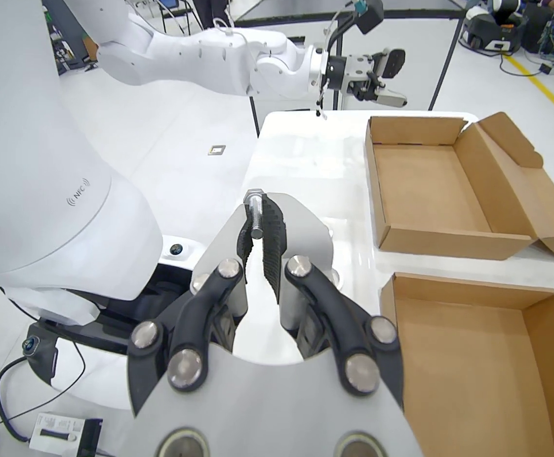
Question: Estimate depth: the small steel bolt at (255, 212). [cm]
Answer: 12.7 centimetres.

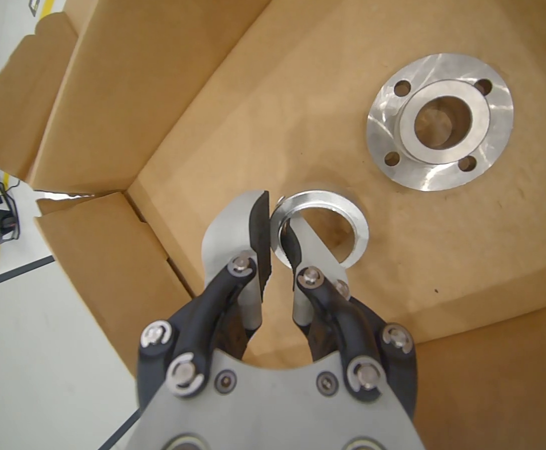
Question: Estimate depth: the flange at (439, 121). [cm]
Answer: 10.0 centimetres.

